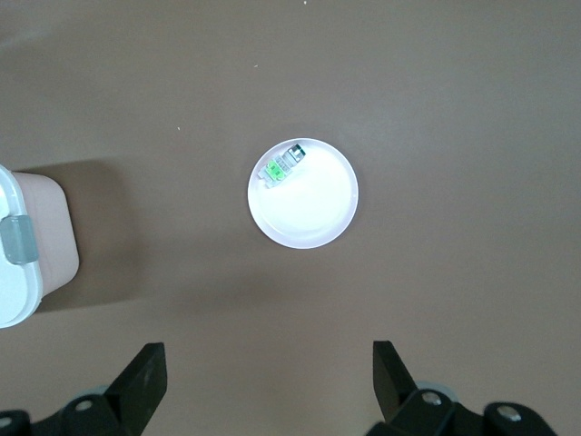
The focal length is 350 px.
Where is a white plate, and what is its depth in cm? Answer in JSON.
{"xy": [303, 213], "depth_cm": 60.5}
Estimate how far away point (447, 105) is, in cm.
57.9
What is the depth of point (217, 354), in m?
0.64
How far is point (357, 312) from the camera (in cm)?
62.4
